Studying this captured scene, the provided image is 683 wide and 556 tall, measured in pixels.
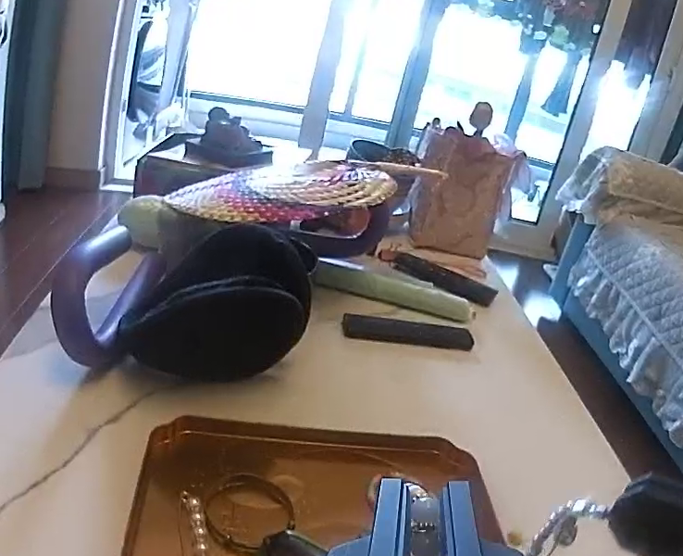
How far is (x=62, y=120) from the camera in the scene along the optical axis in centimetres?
194.9

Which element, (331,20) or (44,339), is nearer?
(44,339)

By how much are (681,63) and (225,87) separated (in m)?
2.649

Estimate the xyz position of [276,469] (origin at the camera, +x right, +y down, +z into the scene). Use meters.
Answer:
(-0.052, 0.142, 0.410)

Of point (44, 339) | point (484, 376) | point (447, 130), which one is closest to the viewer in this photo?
point (44, 339)

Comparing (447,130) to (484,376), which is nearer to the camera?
(484,376)

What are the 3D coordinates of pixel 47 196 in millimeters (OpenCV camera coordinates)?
(-1132, -334, 1968)

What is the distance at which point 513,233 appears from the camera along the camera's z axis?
2.352 m

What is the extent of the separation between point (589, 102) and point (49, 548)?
7.865 ft

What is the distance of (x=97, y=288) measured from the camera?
600 millimetres

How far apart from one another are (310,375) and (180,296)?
0.169 metres

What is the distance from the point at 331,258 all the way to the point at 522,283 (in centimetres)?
149.4

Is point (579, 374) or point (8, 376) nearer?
point (8, 376)

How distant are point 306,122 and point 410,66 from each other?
462mm

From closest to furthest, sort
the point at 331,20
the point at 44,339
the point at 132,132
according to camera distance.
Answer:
the point at 44,339, the point at 331,20, the point at 132,132

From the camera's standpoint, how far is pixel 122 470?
0.377 metres

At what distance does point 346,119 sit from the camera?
3.183 m

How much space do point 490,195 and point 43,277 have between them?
1204 mm

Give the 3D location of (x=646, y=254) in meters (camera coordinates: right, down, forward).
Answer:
(0.778, -0.077, 1.318)

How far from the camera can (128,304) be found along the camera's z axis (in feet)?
1.745

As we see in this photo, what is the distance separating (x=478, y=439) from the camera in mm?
489

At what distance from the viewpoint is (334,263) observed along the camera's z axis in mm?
708

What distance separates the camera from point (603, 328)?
144.0 cm
